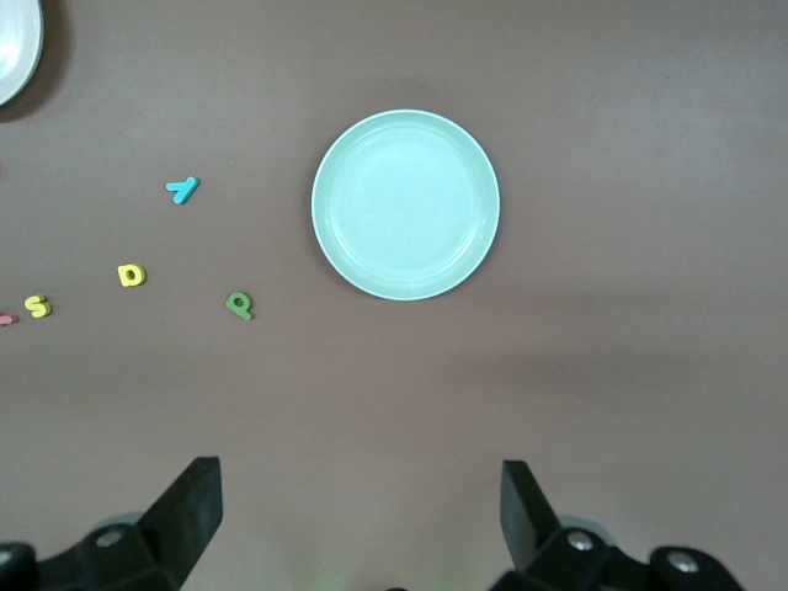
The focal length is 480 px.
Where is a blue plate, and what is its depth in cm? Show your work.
Location: (406, 200)
Edge pixels: (405, 110), (405, 299)
Span in the image = 299 - 110 = 189 px
Real span: about 19.9 cm
Depth = focal length * real span / span in the image = 480 * 19.9 / 189 = 50.5 cm
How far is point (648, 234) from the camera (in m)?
0.536
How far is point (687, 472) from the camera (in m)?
0.606
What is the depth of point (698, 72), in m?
0.496
